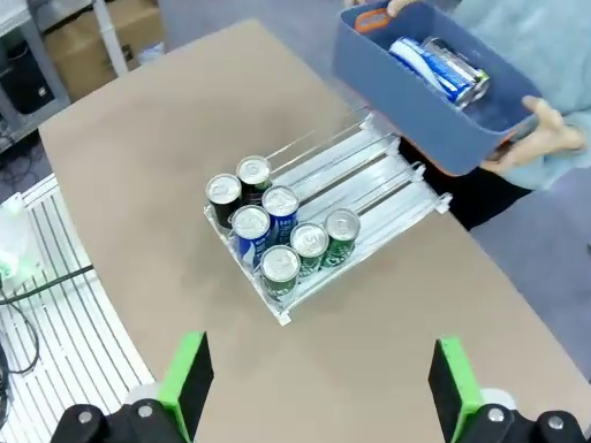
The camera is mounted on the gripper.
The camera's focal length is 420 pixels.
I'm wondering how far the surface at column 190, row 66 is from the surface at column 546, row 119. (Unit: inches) 29.6 inches.
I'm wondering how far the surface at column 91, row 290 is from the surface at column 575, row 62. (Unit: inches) 38.4 inches.
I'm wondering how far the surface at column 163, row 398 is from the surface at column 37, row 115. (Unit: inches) 82.6 inches.
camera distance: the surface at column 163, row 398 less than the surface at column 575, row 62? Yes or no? Yes.
